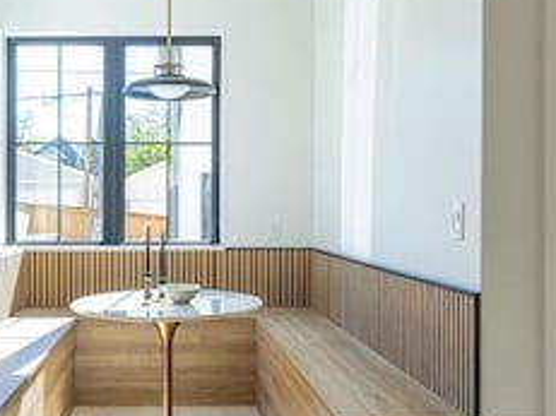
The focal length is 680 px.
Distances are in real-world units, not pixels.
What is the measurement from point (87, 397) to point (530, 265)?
260cm

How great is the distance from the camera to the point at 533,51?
7.65 feet

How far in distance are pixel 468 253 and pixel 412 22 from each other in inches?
40.4

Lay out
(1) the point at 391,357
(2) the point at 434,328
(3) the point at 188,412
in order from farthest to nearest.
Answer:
(3) the point at 188,412, (1) the point at 391,357, (2) the point at 434,328

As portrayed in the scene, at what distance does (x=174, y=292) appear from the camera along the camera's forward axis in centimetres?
314

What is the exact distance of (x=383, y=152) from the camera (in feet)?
10.8

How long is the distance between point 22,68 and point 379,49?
7.73ft

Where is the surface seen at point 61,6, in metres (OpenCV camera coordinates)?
(-1.44, -1.36, 4.34)

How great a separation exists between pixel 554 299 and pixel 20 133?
329cm

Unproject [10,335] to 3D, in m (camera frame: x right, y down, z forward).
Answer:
(-1.37, 0.66, 3.29)

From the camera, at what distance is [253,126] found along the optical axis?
4610 mm

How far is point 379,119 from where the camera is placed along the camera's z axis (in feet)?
11.1

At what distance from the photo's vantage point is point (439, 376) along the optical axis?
259 cm

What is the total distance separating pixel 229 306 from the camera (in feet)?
10.1

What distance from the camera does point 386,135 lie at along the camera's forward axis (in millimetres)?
3278

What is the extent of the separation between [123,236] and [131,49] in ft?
4.18

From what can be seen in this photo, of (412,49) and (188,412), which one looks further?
(188,412)

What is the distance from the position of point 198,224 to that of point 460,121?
2.46 metres

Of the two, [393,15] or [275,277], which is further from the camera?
[275,277]

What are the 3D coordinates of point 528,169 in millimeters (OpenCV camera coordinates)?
(713, -116, 2338)

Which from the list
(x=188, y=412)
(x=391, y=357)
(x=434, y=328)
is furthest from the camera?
(x=188, y=412)

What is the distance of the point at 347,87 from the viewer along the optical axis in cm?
392

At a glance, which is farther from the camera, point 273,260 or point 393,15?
point 273,260
